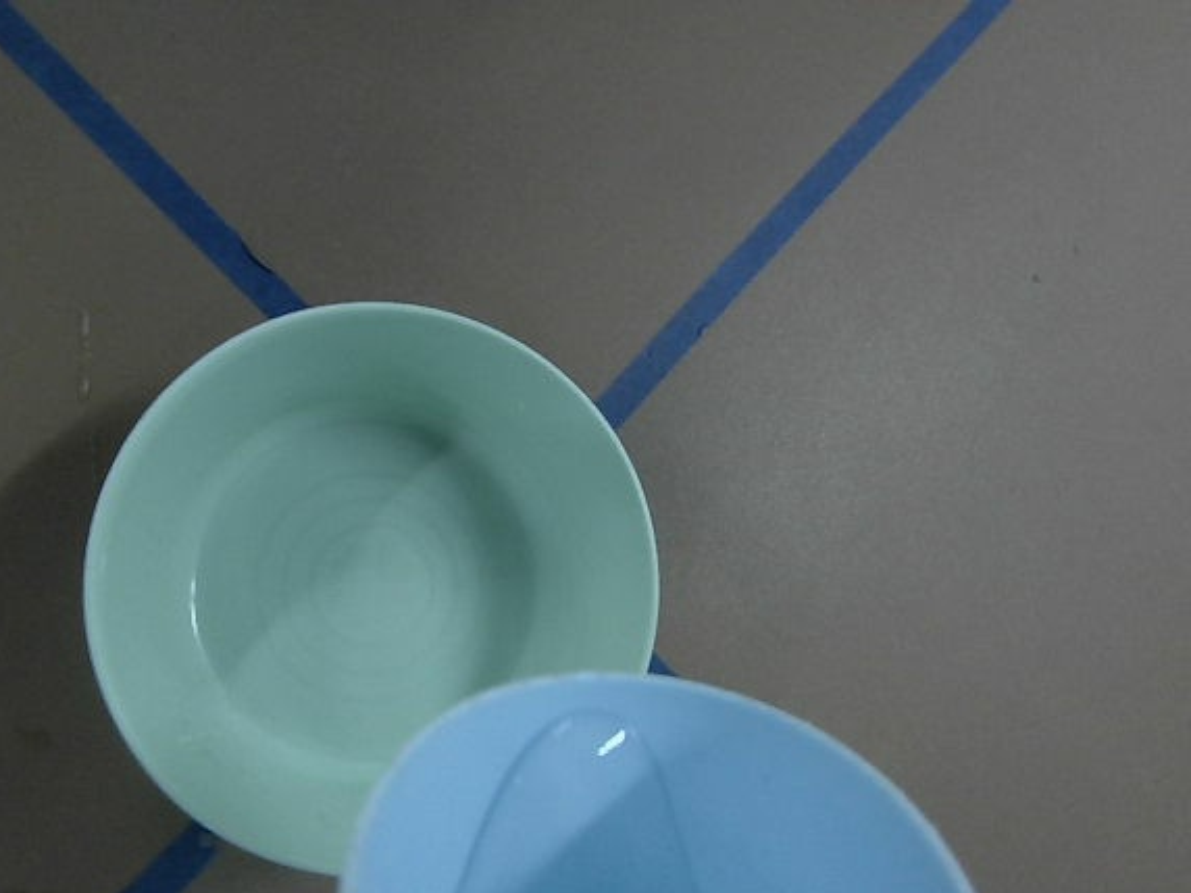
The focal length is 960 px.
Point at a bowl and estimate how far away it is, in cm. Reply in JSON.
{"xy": [373, 519], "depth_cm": 24.1}
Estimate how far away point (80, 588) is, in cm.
22.5
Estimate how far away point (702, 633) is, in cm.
26.4
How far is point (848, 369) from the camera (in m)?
0.287
